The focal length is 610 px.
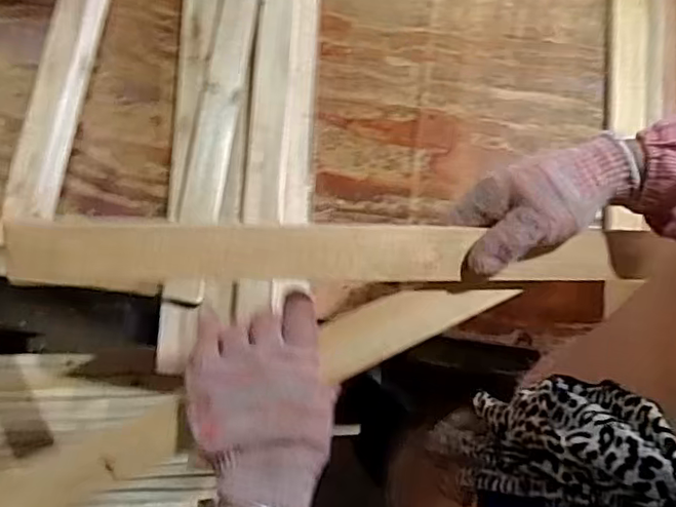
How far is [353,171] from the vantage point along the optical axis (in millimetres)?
690

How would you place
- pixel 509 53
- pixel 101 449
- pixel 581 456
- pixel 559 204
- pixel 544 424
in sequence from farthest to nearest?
pixel 101 449 → pixel 509 53 → pixel 559 204 → pixel 544 424 → pixel 581 456

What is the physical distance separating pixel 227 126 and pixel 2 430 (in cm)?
50.9

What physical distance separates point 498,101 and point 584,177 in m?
0.295

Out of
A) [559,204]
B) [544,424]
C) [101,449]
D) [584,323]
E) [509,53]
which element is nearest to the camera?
[544,424]

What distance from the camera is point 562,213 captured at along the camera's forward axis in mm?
427

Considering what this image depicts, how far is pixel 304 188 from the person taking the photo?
67.4 centimetres

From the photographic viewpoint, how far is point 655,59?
68.7cm

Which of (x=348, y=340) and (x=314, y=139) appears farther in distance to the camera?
(x=314, y=139)

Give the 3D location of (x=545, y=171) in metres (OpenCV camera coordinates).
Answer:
(0.151, -0.060, 0.441)

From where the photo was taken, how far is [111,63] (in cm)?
71.7

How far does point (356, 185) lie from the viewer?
687 mm

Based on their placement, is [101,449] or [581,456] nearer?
[581,456]

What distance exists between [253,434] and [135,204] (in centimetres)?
38.7

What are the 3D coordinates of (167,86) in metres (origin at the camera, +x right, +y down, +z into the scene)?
(-0.201, -0.196, 0.713)

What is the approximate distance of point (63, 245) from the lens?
38.2 cm

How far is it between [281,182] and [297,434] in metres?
0.334

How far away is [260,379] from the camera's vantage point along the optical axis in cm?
40.6

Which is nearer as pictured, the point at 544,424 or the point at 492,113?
the point at 544,424

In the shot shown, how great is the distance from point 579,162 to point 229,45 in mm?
432

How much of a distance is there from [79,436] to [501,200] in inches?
25.22

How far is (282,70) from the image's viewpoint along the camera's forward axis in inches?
27.61

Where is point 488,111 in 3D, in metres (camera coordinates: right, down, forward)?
(0.175, -0.165, 0.701)
